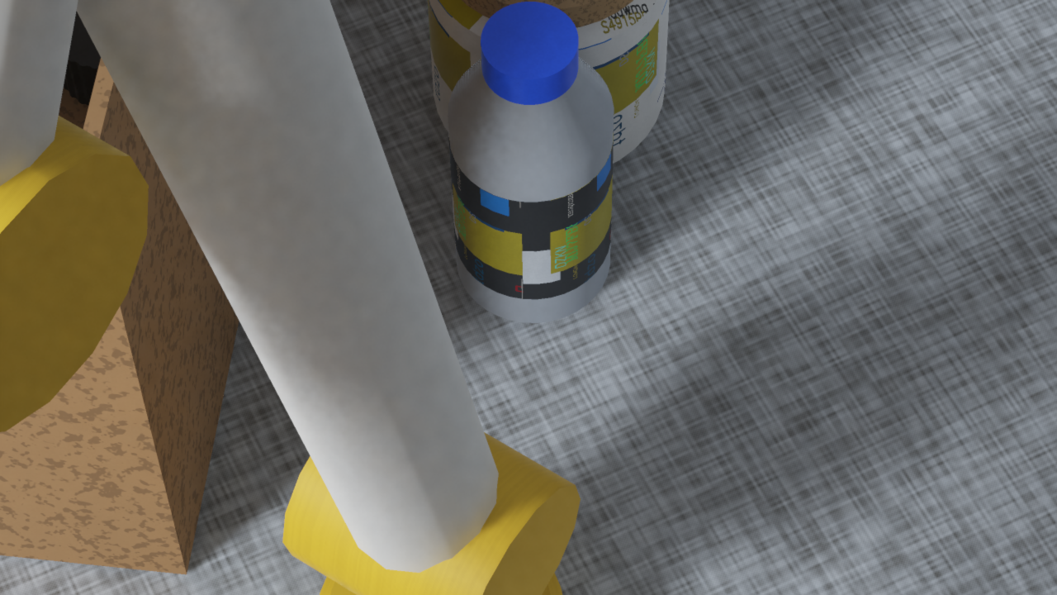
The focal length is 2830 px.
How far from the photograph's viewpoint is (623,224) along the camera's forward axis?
0.976 metres

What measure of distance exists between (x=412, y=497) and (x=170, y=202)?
0.144m

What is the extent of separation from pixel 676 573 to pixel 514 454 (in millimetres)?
123

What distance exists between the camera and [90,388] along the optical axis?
0.809m

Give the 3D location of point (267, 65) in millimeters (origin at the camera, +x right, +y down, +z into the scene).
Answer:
(-48, -43, 522)

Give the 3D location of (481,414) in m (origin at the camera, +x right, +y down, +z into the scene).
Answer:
(-0.015, 0.039, 0.936)

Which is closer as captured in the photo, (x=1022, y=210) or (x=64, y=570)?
(x=64, y=570)

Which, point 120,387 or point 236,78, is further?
point 120,387

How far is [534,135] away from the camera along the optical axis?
34.51 inches

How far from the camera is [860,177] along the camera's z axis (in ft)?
3.234

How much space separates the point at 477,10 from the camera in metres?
0.918

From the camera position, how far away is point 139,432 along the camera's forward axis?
82.8cm

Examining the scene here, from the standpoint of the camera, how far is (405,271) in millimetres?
633

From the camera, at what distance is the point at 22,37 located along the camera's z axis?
465 millimetres

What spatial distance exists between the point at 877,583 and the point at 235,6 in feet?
1.495

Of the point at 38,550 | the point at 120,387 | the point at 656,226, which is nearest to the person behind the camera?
the point at 120,387

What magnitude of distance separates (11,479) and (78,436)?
40 mm

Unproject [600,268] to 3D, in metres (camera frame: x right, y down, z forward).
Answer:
(0.024, -0.010, 0.951)

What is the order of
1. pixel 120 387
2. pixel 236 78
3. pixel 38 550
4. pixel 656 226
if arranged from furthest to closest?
pixel 656 226 > pixel 38 550 > pixel 120 387 > pixel 236 78

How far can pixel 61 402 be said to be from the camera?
81.8 centimetres

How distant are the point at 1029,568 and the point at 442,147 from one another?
0.252 m

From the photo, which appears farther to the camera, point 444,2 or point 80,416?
point 444,2

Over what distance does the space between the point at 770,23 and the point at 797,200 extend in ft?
0.254
